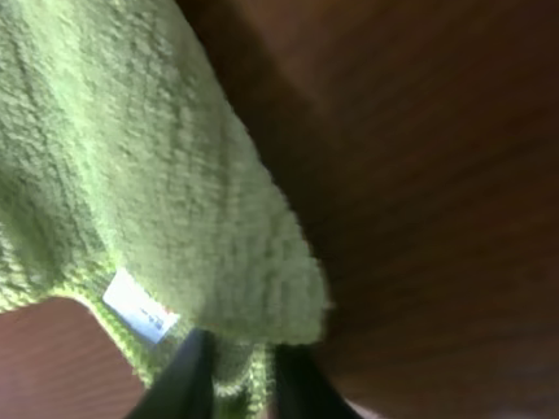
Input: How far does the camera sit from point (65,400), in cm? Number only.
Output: 14.9
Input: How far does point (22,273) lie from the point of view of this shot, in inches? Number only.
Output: 4.0
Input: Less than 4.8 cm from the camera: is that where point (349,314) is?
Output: nope
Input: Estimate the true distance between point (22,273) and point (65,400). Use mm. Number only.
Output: 74
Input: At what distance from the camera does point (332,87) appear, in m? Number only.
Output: 0.072
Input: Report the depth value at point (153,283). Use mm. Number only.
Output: 87
